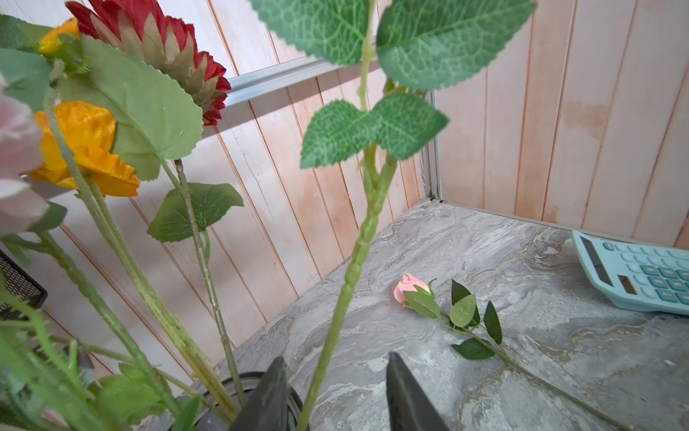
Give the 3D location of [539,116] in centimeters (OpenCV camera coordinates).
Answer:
(37.6, -17.8, 50.0)

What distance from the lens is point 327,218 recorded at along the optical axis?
52.9 cm

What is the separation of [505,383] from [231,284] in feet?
1.34

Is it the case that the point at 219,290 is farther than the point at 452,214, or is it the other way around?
the point at 452,214

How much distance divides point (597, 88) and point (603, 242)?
236 mm

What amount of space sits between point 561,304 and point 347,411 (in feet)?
1.09

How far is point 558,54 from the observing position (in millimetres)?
444

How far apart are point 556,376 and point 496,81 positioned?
0.49 metres

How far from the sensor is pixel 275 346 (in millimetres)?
424

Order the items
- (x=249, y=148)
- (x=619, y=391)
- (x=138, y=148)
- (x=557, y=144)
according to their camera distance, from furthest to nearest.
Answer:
(x=557, y=144) → (x=249, y=148) → (x=619, y=391) → (x=138, y=148)

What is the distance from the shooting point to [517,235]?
49.7 centimetres

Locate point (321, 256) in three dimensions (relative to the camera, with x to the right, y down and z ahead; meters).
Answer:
(-0.051, 0.084, 0.534)

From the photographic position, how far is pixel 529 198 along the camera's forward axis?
57.7 centimetres

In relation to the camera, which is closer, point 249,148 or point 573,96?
point 249,148

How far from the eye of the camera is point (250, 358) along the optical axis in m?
0.42

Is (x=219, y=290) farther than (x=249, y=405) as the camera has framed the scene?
Yes

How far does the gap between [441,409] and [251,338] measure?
1.083ft

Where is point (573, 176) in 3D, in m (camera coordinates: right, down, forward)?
(0.447, -0.070, 0.504)

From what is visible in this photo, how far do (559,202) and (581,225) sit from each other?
2.30 inches

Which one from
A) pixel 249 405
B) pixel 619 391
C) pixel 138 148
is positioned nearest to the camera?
pixel 249 405

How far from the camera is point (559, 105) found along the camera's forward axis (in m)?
0.47

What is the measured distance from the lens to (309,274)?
51.8cm

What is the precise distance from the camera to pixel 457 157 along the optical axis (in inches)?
25.75
